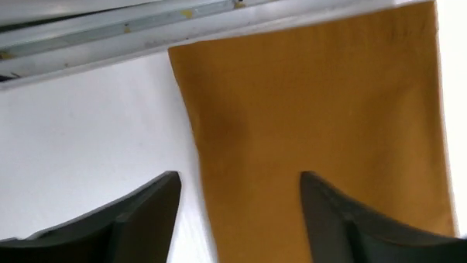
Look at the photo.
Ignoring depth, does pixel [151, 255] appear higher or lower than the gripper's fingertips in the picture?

Lower.

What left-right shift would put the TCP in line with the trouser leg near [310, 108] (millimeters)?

right: 48

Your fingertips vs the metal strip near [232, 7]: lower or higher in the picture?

Lower.

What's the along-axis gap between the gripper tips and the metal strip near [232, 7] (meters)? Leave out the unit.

0.160

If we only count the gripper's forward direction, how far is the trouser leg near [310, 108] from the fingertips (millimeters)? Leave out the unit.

72

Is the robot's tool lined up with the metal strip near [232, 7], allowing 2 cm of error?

Yep.

